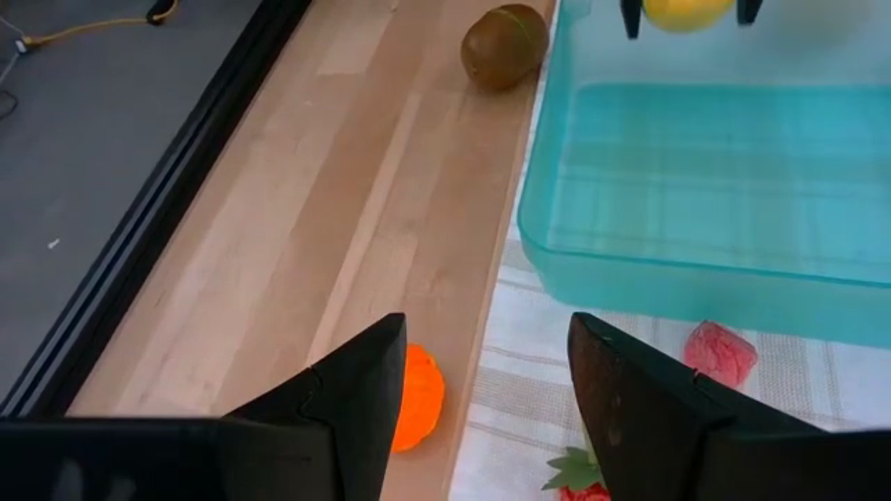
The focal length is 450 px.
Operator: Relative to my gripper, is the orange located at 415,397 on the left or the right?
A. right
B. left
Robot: B
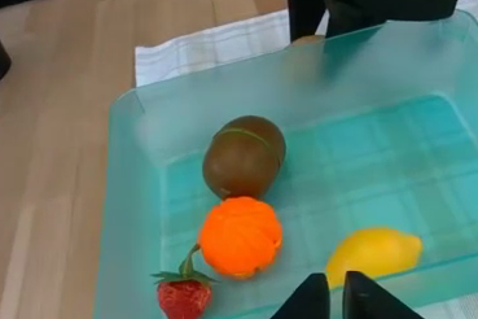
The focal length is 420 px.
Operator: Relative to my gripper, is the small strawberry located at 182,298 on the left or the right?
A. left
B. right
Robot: A
